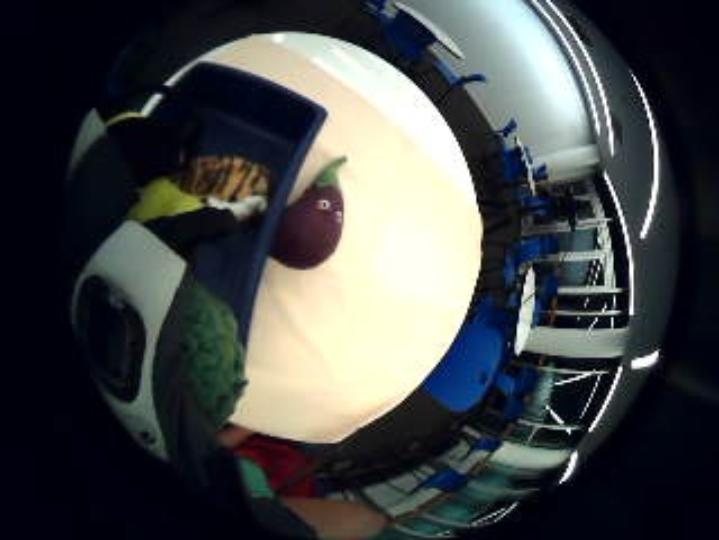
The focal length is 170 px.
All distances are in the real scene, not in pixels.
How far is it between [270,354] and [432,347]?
17.35 inches

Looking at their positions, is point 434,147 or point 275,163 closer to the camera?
point 275,163

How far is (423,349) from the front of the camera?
1.448ft

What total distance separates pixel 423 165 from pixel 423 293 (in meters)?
0.359

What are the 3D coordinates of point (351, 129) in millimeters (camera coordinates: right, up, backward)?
(-29, 287, -313)

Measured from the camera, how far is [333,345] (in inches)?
12.22

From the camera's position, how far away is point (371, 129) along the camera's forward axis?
1.110 feet

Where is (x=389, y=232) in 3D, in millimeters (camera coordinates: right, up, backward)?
(55, 61, -375)

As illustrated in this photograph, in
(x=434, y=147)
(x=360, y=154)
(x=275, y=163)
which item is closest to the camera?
(x=275, y=163)

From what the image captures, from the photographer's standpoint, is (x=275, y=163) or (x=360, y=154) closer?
(x=275, y=163)

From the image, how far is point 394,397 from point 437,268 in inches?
15.23

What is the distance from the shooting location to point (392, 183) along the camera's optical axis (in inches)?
14.74

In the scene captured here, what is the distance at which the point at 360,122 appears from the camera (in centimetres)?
32.2

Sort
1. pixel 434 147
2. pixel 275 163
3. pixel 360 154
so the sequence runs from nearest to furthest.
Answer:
pixel 275 163
pixel 360 154
pixel 434 147

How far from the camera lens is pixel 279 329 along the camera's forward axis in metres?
0.262

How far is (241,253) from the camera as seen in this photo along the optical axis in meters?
0.226

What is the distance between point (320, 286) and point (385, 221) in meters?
0.196

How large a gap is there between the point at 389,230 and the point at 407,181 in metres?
0.146

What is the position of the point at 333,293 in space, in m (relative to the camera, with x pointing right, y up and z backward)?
(-0.059, -0.064, -0.314)

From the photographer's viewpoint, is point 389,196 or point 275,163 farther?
point 389,196

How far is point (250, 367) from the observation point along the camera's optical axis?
8.96 inches

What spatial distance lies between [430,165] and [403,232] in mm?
245

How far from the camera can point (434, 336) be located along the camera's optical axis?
1.521ft
